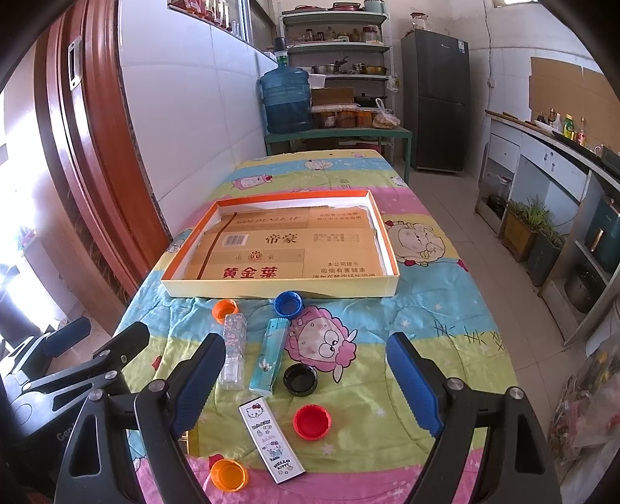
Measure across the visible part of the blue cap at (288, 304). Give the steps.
Actual size: about 3.2 cm
Endpoints: (278, 315), (299, 295)
Size in the image = sqrt((299 - 278)^2 + (315 - 295)^2) = 29 px
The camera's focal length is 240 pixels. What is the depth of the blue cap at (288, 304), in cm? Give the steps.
Depth = focal length * actual size / size in the image = 240 * 3.2 / 29 = 26.5 cm
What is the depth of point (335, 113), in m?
1.098
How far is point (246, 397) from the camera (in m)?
0.192
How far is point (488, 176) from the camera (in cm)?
117.9
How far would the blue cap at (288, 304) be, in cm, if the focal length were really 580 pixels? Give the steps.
Depth = focal length * actual size / size in the image = 580 * 3.2 / 29 = 64.0 cm
